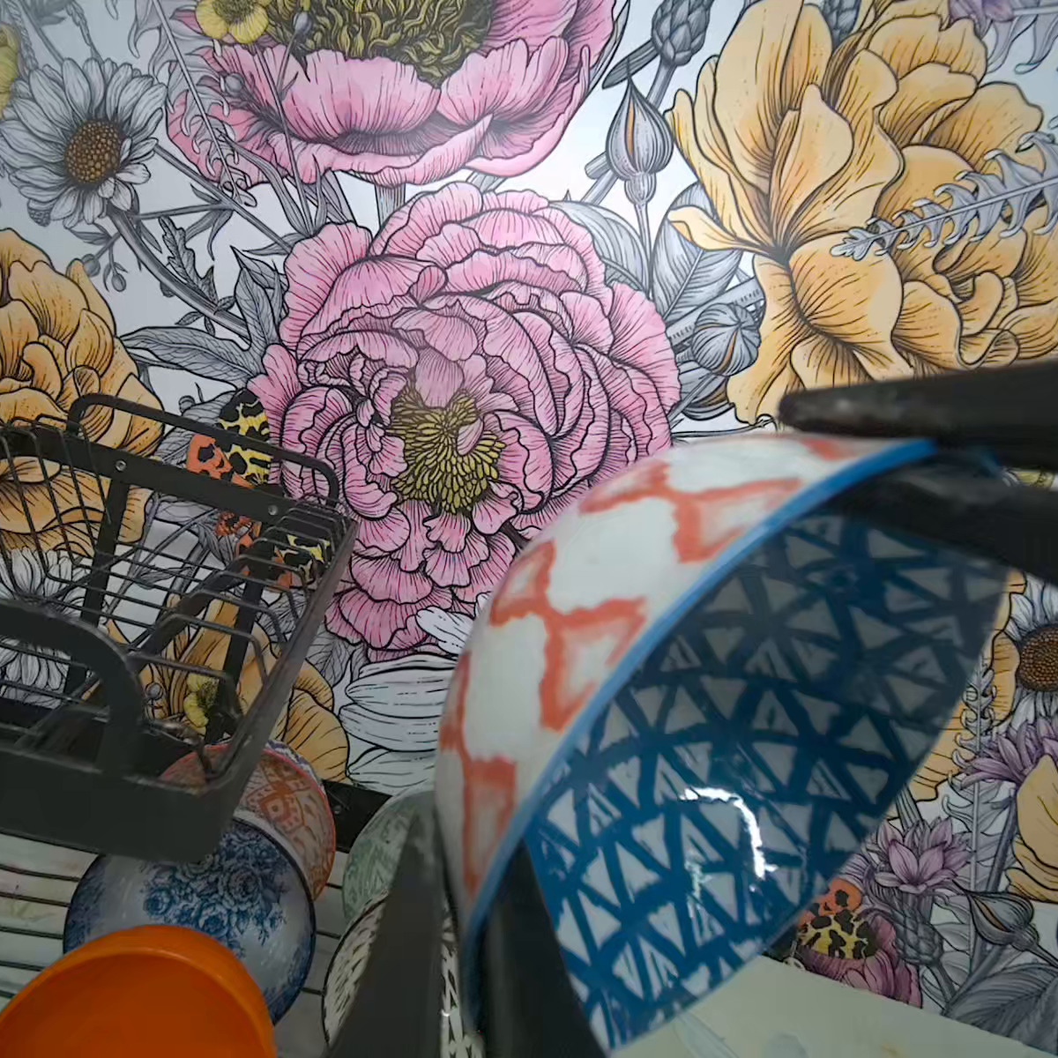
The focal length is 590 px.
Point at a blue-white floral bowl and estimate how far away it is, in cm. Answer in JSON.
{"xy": [236, 897], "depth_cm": 33.5}
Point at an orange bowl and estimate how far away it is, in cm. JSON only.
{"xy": [148, 989], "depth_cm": 23.0}
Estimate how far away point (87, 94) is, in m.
0.44
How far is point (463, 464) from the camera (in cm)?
47.2
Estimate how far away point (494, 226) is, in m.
0.45
